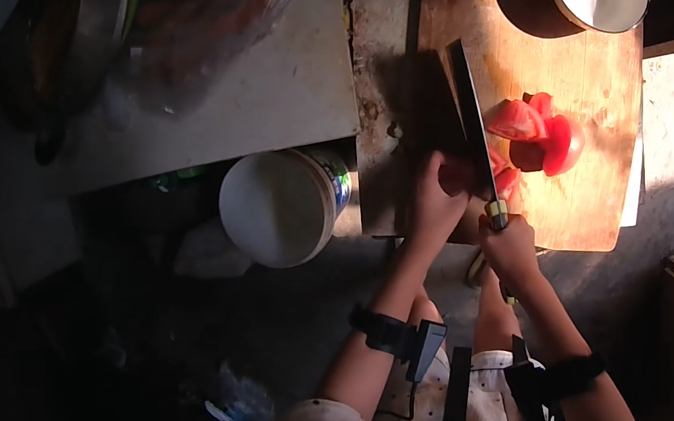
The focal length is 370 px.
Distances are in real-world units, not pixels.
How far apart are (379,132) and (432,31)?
15.8cm

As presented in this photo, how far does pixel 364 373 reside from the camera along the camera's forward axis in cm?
34.1

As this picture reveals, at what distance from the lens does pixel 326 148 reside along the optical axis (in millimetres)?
1146

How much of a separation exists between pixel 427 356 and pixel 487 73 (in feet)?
1.178

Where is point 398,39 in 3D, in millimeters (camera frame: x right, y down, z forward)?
(77, -234, 455)

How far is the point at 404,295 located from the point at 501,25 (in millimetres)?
363

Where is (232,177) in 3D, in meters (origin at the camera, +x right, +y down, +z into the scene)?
(-0.312, -0.090, 1.050)

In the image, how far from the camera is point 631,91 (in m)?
0.378

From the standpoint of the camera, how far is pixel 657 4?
786 mm

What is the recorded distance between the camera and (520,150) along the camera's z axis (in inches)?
17.31

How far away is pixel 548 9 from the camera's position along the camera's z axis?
1.226 feet

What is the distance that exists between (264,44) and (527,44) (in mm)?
356

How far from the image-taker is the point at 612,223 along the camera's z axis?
444mm

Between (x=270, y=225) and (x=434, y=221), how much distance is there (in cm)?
80.8

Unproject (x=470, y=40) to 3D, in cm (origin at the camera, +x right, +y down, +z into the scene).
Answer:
(16.7, -22.1, 41.2)

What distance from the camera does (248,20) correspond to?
38.1 cm

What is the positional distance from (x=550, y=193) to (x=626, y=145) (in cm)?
14.6

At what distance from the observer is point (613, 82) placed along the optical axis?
38.3cm
